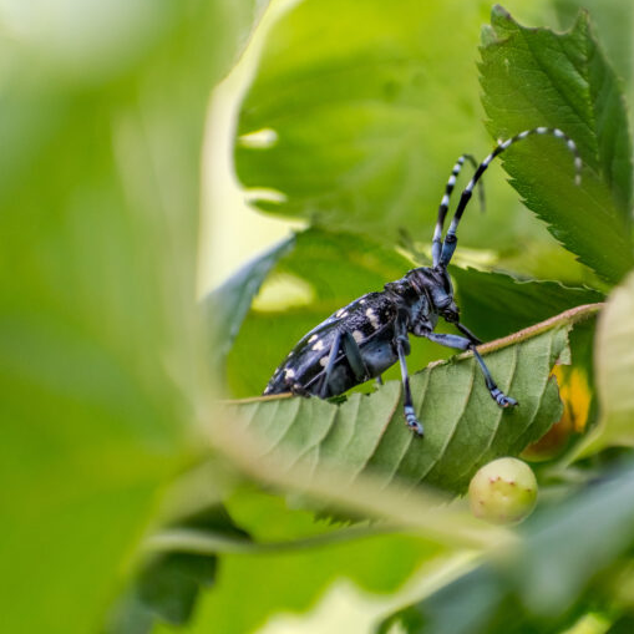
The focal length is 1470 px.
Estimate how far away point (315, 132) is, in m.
0.297
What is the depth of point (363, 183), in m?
0.297
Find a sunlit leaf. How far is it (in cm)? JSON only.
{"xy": [577, 111], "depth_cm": 21.5}
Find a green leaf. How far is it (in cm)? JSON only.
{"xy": [437, 410], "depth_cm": 21.7}
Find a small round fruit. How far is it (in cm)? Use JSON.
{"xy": [503, 491], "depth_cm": 20.4}
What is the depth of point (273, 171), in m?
0.292
